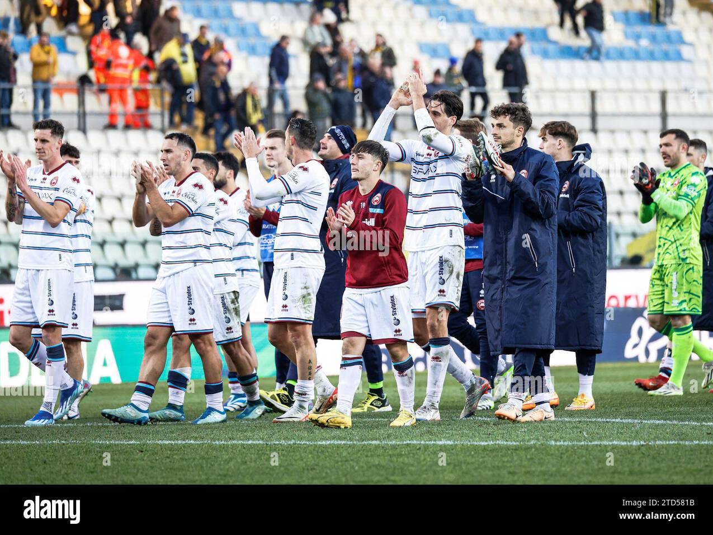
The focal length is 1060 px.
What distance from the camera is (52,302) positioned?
8819mm

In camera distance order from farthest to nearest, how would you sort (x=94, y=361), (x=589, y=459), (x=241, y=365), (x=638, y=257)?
(x=638, y=257) → (x=94, y=361) → (x=241, y=365) → (x=589, y=459)

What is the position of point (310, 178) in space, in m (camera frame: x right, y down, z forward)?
(-0.36, -0.69, 8.27)

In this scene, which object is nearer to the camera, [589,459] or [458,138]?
[589,459]

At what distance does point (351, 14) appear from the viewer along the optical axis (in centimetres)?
2520

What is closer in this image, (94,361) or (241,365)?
(241,365)

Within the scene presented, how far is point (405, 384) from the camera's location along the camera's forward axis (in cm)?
797

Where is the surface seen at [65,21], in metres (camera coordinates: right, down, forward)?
(-5.68, -4.80, 20.70)

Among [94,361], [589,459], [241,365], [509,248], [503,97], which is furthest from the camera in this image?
[503,97]

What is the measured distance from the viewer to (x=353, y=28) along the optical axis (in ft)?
80.4

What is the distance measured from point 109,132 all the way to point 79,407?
9.04 metres

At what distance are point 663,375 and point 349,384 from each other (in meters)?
4.64

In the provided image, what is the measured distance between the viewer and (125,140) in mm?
18494

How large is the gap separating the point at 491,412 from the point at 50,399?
3.68 m

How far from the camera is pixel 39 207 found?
8592 mm

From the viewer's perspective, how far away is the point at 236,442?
698cm

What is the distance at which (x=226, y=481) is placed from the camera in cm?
550

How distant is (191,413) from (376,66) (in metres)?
11.4

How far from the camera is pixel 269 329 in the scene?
8.65 m

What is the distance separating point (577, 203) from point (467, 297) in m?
1.36

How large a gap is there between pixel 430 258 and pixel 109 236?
8.26 meters

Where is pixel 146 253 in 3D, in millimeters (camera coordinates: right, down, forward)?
(-2990, -203, 15124)
